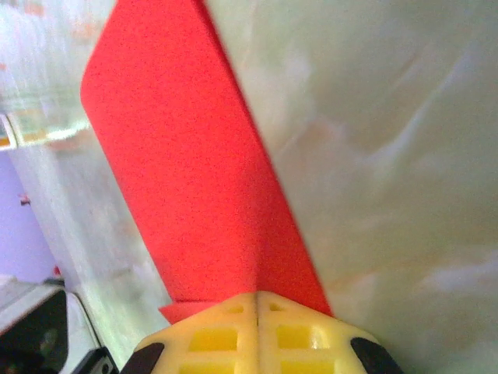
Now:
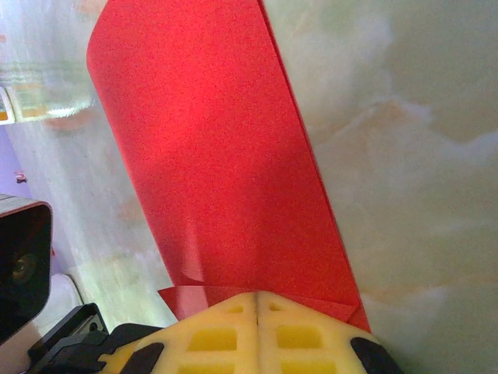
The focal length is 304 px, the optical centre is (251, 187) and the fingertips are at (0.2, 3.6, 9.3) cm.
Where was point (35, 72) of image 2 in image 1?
[33, 98]
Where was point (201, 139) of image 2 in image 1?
[181, 158]
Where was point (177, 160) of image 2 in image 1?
[163, 177]
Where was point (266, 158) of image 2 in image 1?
[236, 172]
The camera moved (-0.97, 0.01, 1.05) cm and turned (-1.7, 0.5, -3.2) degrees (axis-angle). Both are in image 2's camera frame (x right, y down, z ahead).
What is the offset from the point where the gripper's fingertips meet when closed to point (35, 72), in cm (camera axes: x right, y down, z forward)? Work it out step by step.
In image 1: (33, 98)
Lens distortion: small
With the camera's turn undone = (33, 98) rotated by (1.7, -0.5, 3.2) degrees = (32, 75)
Parallax in x = 32 - 35 = -3 px, too small to triangulate
Estimated depth ≈ 23.8 cm
Right of the camera ≈ -17.1 cm
Down from the camera ≈ -9.2 cm
Offset = (right, down, depth) - fingertips = (-17.1, -9.2, 23.8) - (0.2, 3.6, 9.3) = (-17.3, -12.8, 14.5) cm
Between the fingers? no
